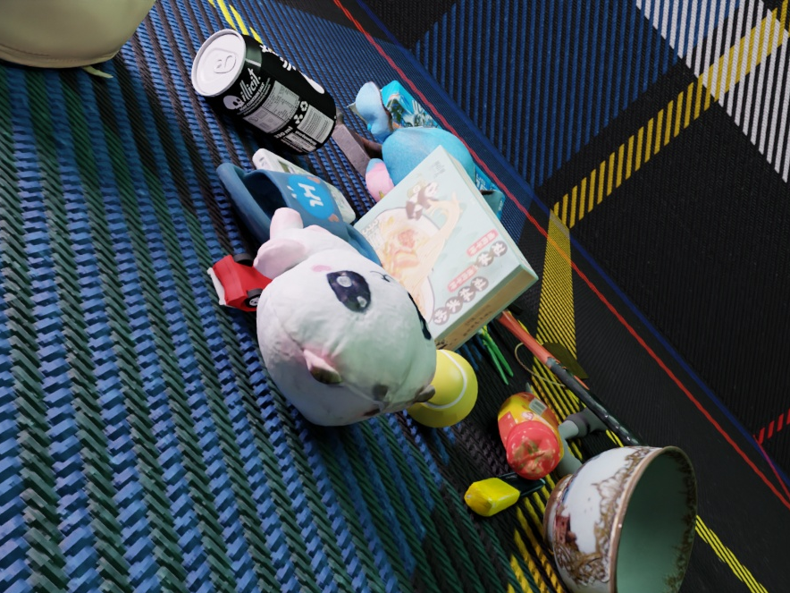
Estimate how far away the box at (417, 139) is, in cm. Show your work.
Opposite edges: (362, 85), (500, 216)
Physical size across the line of sight ≈ 26.9 cm
Size in the image = √((500 - 362)² + (216 - 85)²) = 190 px
Focal length ≈ 820 px
Depth = focal length · physical size / size in the image = 820 · 26.9 / 190 = 116.1 cm
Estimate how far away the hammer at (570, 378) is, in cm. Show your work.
Opposite edges: (501, 313), (635, 445)
Physical size across the line of sight ≈ 24.3 cm
Size in the image = √((635 - 501)² + (445 - 313)²) = 188 px
Depth = focal length · physical size / size in the image = 820 · 24.3 / 188 = 106.0 cm
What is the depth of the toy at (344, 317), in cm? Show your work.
Opposite edges: (317, 224), (317, 425)
Physical size across the line of sight ≈ 13.8 cm
Size in the image = 425 - 224 = 201 px
Depth = focal length · physical size / size in the image = 820 · 13.8 / 201 = 56.3 cm
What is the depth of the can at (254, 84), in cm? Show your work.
Opposite edges: (197, 51), (333, 130)
Physical size across the line of sight ≈ 16.4 cm
Size in the image = √((333 - 197)² + (130 - 51)²) = 157 px
Depth = focal length · physical size / size in the image = 820 · 16.4 / 157 = 85.7 cm
